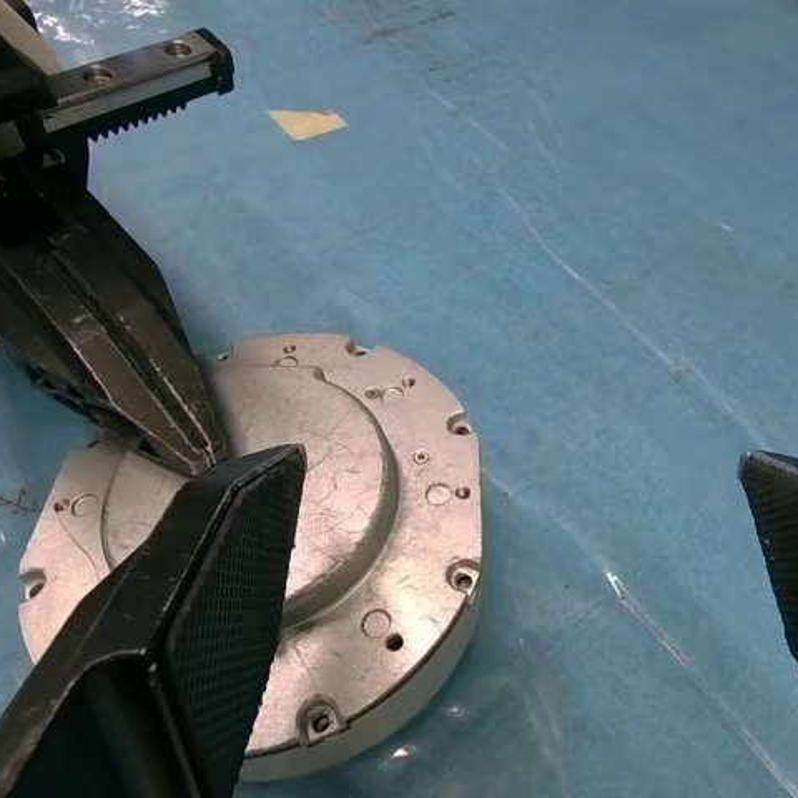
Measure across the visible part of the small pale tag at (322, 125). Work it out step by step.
Physical size ≈ 3.2 cm
Opposite edges: (278, 125), (348, 125)
Apparent size = 348 - 278 = 70 px
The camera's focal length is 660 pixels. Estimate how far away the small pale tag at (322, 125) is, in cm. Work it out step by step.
Depth = focal length × physical size / apparent size = 660 × 3.2 / 70 = 30.2 cm
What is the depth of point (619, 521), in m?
0.182
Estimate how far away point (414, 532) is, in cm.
12.7
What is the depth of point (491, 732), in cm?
14.9
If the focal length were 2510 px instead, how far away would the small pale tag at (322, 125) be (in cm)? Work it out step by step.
Depth = focal length × physical size / apparent size = 2510 × 3.2 / 70 = 114.7 cm
